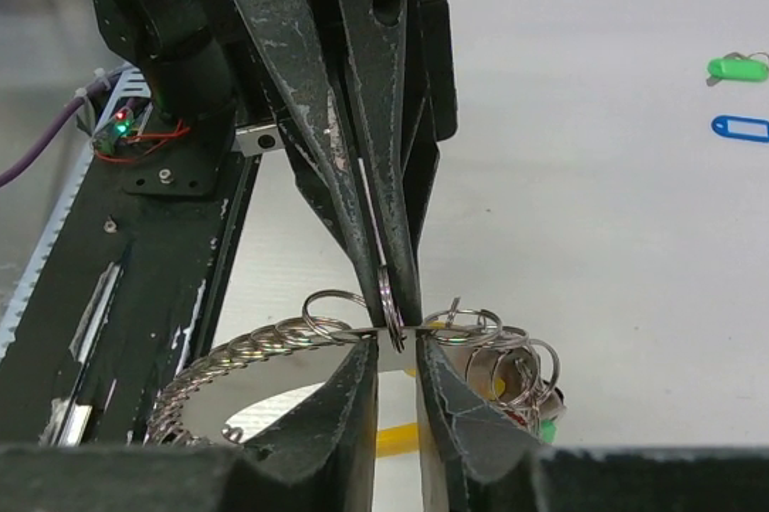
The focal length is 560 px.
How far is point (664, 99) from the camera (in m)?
0.45
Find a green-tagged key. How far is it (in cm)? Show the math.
Location: (731, 67)
Endpoints: (709, 71), (768, 66)
Size in the image = sqrt((768 - 709)**2 + (71 - 66)**2) = 59 px
Actual size ~ 5.0 cm
Depth = focal length * actual size / size in the image = 560 * 5.0 / 59 = 47.5 cm
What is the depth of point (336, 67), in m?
0.14
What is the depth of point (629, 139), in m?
0.43
